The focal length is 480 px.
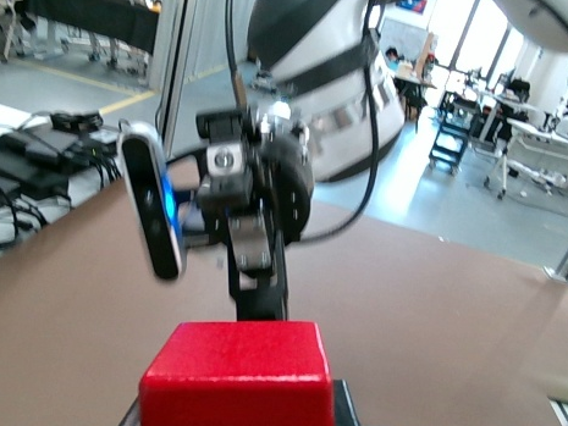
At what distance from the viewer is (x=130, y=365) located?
61.6cm

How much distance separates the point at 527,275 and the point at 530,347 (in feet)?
1.322

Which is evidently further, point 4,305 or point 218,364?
point 4,305

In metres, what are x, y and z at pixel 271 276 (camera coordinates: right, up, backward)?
(-0.011, -0.054, -0.402)

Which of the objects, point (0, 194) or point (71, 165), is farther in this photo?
point (71, 165)

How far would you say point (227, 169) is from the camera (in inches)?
13.64

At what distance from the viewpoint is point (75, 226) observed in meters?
0.899

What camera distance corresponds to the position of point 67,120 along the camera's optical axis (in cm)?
121.6

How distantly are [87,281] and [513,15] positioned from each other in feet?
2.241

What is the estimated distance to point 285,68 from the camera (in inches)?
15.87

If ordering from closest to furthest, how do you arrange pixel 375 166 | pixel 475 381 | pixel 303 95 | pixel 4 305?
1. pixel 303 95
2. pixel 375 166
3. pixel 4 305
4. pixel 475 381

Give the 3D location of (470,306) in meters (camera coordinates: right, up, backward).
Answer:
(0.407, -0.205, -1.029)

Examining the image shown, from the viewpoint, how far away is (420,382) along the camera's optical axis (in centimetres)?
74.7

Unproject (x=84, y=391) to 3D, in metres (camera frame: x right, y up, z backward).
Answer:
(-0.242, -0.216, -0.561)

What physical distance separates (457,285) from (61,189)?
91.5cm

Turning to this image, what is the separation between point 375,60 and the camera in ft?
1.360

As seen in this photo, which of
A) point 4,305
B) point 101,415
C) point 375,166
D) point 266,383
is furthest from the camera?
point 4,305

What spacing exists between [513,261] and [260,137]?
1.209 metres

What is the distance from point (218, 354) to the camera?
0.135 m

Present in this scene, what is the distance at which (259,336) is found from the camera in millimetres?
150

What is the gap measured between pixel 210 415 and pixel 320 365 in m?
0.031

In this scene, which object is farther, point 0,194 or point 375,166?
point 0,194

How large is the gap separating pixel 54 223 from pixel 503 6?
80.9cm
